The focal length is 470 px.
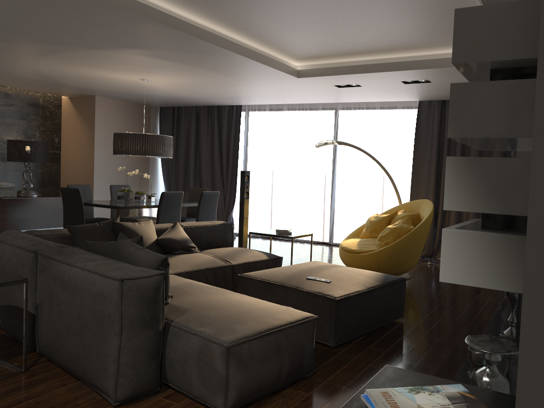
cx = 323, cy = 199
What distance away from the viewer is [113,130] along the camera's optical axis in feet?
28.5

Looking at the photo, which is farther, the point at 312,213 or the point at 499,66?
the point at 312,213

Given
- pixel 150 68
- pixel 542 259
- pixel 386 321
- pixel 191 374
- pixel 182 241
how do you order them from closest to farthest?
pixel 542 259 → pixel 191 374 → pixel 386 321 → pixel 182 241 → pixel 150 68

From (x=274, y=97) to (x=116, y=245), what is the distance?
5.00 metres

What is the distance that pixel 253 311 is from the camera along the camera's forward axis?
2.80 meters

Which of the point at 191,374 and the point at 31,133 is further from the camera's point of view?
the point at 31,133

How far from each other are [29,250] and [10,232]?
0.70 metres

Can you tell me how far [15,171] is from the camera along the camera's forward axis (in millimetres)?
8096

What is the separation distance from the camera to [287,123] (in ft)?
29.0

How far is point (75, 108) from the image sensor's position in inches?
337

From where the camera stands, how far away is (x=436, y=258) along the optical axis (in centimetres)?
753

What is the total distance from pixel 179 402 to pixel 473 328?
2.56 meters

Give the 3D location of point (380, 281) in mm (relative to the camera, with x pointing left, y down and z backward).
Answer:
(-475, 682, -3887)

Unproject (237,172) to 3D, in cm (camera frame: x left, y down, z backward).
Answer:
(168, -52, -912)

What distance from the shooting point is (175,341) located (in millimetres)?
2555

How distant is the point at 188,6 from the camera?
4.12 metres

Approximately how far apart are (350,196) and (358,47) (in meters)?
3.55

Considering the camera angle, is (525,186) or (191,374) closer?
(525,186)

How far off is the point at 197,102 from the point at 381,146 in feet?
11.3

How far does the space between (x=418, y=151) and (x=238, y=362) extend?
574 centimetres

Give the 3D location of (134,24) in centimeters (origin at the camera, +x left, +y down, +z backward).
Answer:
(166, -154, -410)

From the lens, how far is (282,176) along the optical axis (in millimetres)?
8877

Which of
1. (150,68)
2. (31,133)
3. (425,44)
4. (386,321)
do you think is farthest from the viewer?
(31,133)
